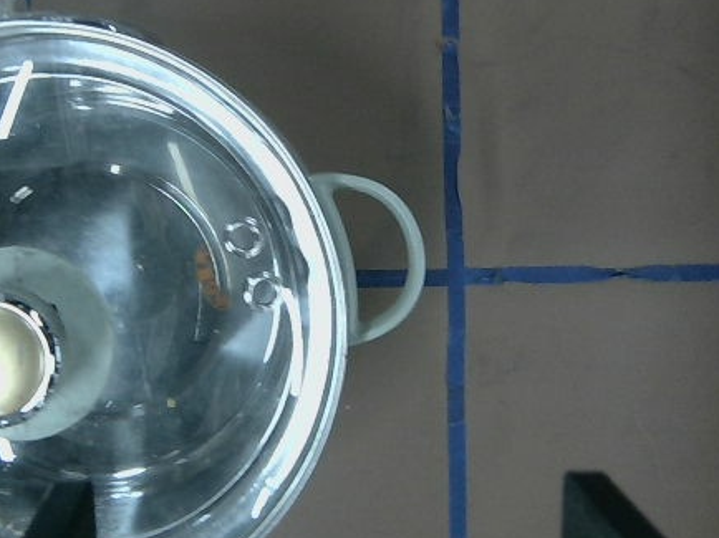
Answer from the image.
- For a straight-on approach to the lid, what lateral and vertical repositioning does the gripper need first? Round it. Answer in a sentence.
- Shift 0.09 m left and 0.03 m up.
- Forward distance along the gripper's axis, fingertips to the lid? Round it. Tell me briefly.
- 0.12 m along the approach axis.
